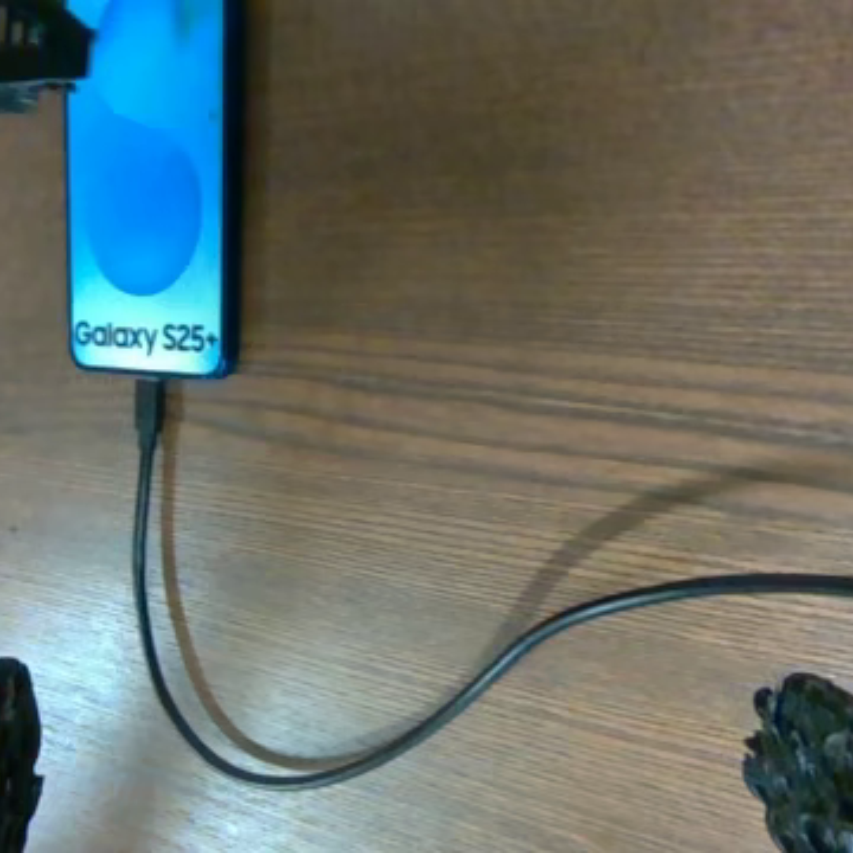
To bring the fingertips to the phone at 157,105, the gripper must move eight centimetres left, six centimetres up and twenty centimetres forward.
